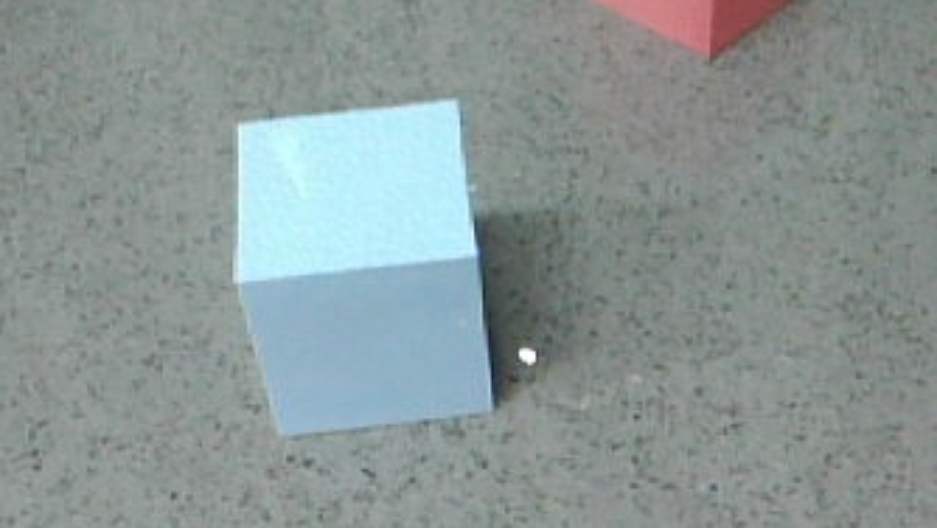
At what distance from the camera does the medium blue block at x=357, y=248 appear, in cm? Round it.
Somewhere near 34 centimeters.
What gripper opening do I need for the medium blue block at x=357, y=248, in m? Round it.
Close to 0.06 meters.
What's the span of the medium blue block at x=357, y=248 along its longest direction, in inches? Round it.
Looks like 3 inches.
